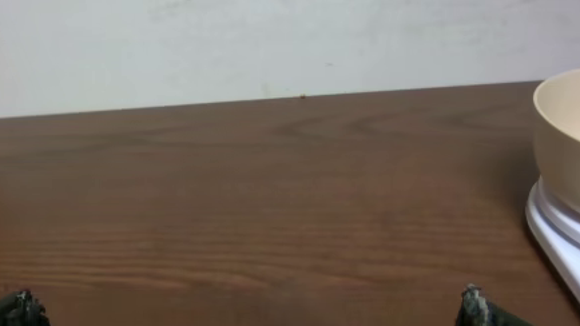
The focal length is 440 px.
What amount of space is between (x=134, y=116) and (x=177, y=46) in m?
0.115

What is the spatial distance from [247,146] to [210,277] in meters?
0.202

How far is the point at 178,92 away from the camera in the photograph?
0.606m

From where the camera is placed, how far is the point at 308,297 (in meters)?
0.305

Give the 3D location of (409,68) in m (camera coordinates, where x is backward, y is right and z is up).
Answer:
(-0.592, 0.157, 0.125)

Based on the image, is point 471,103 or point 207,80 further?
point 207,80

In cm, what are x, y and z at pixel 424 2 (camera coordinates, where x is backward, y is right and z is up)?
(-54.7, 16.3, 19.7)

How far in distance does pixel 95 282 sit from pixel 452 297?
0.857ft

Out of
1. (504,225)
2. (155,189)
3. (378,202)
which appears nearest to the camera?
(504,225)

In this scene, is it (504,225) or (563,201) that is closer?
(563,201)

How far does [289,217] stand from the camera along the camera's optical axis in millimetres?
383

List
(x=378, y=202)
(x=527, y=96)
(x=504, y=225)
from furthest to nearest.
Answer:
1. (x=527, y=96)
2. (x=378, y=202)
3. (x=504, y=225)

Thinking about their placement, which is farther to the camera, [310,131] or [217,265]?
[310,131]

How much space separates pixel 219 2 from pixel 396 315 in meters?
0.427

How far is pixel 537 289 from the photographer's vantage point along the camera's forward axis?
303 mm

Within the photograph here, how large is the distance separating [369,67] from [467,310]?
20.43 inches

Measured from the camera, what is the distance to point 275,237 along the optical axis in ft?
1.185

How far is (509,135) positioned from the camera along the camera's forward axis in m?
0.478

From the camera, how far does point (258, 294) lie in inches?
12.12

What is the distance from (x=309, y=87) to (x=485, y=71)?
0.760 feet

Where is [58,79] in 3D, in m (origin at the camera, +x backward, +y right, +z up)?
(-0.594, -0.332, 0.120)

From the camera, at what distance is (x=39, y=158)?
50.3 cm

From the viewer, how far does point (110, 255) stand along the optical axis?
0.349m
